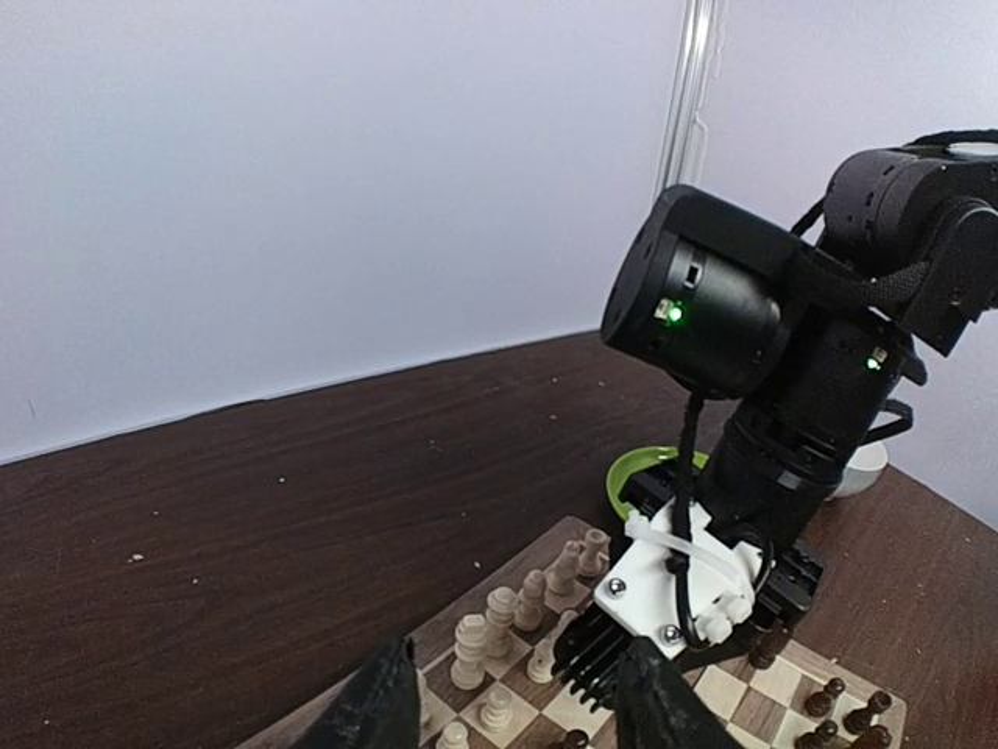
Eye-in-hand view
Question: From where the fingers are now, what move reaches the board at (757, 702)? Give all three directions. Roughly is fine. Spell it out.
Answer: Fourteen centimetres to the right, then eighteen centimetres down, then nine centimetres forward

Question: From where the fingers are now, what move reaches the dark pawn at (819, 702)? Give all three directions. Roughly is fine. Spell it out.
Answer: Eighteen centimetres to the right, then eighteen centimetres down, then eight centimetres forward

